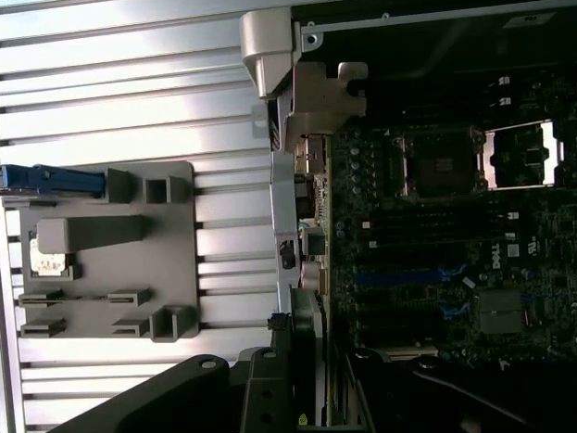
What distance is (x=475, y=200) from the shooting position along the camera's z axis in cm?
38.1

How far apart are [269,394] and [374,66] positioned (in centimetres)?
32.3

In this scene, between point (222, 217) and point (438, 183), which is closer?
point (438, 183)

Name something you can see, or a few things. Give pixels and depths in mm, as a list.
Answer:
- gpu (306, 349): 132 mm

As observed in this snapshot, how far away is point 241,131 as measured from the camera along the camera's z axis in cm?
42.0

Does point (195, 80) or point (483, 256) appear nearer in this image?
point (483, 256)

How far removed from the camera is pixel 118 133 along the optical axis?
1.432 feet

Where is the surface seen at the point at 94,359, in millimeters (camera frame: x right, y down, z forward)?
(-241, 177, 447)

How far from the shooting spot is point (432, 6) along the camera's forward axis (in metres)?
0.242

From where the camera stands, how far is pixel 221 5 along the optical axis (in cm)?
41.6

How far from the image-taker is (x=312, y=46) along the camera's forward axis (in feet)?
0.814

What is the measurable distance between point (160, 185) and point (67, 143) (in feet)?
0.475

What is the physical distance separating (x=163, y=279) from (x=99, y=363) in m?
0.139

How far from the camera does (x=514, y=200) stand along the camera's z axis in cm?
38.0

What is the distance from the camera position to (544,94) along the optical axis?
1.225 feet

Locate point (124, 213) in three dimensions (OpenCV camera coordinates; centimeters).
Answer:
(-19.5, -0.3, 43.3)

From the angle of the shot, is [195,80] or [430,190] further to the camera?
[195,80]

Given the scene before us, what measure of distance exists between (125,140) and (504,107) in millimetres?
421
